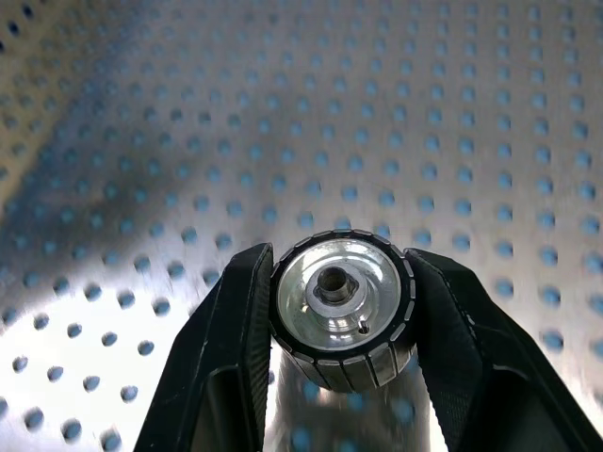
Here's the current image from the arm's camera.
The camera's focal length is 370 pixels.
What's the 3D distance the metal roller at <341, 305> to the spot at <182, 120>? Round it. -> Close to 14 centimetres.
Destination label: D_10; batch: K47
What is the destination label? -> The destination label is D_10.
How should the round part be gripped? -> Firmly, by its ridged sides.
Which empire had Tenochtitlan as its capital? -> Tenochtitlan was the capital of the Aztec Empire.
Am I right that the spot at <315, 356> is closer to the camera than the spot at <20, 88>, or not? -> yep
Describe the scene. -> Two black gripper fingers hold a round metal part with a dark ridged rim and a hole in its centre. Behind it is a shiny metal surface covered in rows of small round holes. Light reflects brightly off parts of the surface.
quick q: the spot at <161, 184> under 8 centimetres from the cam? -> nope
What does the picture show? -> A black two-fingered gripper is holding a round, ridged metal part over a perforated metal surface.
Let me know the depth of the metal roller at <341, 305>. Round it. -> Depth: 9 centimetres.
